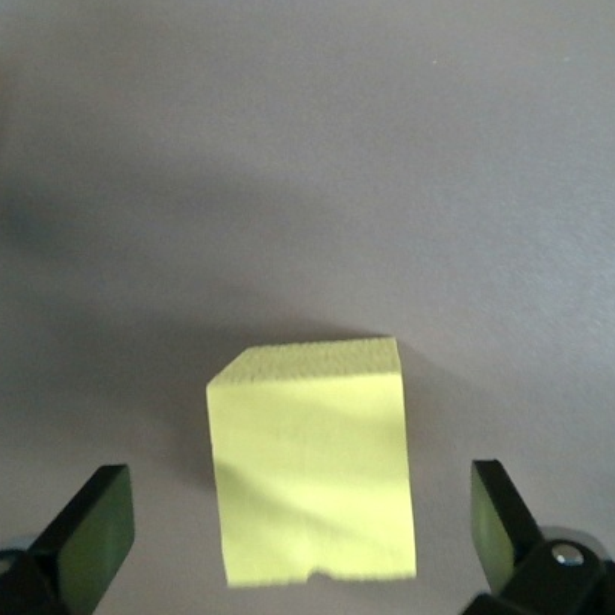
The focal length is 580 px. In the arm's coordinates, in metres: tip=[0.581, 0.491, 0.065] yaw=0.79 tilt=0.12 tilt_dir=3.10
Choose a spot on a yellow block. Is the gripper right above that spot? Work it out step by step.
Yellow block: pixel (312, 460)
Going straight down, the gripper lands at: (306, 458)
Error right in the picture ≈ 0.001 m
Error up in the picture ≈ 0.000 m
Picture right, in the arm's axes = (cos(yaw), sin(yaw)) = (cos(0.79), sin(0.79)) = (0.704, 0.710)
Picture up, in the arm's axes = (-sin(yaw), cos(yaw)) = (-0.710, 0.704)
Move = error right × picture right + error up × picture up = 0.001 × (0.704, 0.710) + 0.000 × (-0.710, 0.704) = (0.001, 0.001) m
Target = tip + move = (0.581, 0.491) + (0.001, 0.001) = (0.582, 0.492) m
Length of the move = √(0.001² + 0.001²) = 0.001 m
Lined up (within 0.02 m)? 0.001 < 0.02, so yes
